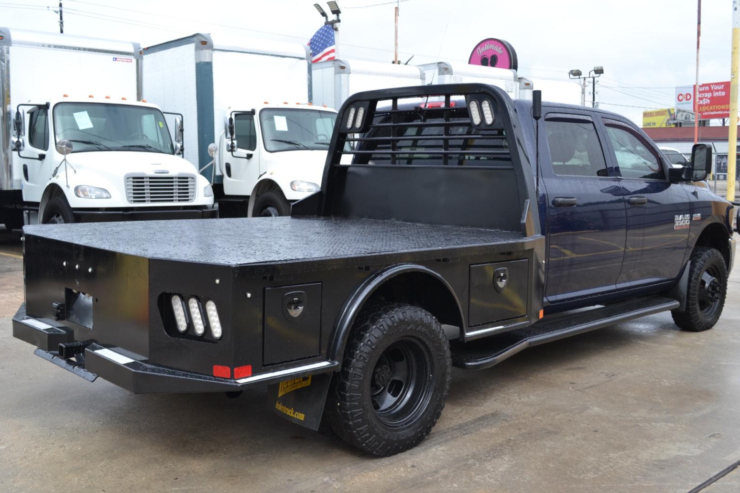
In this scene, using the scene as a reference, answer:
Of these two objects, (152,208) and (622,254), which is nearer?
(622,254)

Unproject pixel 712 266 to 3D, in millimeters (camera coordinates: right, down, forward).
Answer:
(3027, 180, 6792)

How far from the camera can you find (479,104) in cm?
505

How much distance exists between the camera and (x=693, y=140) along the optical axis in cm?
5166

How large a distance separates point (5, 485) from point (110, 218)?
676 cm

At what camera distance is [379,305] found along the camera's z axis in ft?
12.9

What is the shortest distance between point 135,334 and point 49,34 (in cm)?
995

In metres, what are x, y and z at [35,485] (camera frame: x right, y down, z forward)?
(-1.54, 1.10, 3.56)

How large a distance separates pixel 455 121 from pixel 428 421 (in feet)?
7.19

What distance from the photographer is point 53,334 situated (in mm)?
4070

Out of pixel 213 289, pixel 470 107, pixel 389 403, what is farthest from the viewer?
pixel 470 107

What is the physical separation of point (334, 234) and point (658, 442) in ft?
7.18

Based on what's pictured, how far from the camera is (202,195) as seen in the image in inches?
434

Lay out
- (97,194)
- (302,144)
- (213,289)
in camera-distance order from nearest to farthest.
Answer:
(213,289) → (97,194) → (302,144)

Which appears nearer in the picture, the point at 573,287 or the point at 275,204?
the point at 573,287

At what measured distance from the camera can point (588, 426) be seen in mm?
4395

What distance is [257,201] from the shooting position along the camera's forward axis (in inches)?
460

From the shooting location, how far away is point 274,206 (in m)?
11.5

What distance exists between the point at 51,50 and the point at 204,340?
1010cm

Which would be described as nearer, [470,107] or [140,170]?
[470,107]

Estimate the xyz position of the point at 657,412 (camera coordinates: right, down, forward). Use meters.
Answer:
(1.75, 1.01, 4.67)

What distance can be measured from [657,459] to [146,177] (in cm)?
806

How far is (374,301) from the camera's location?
158 inches
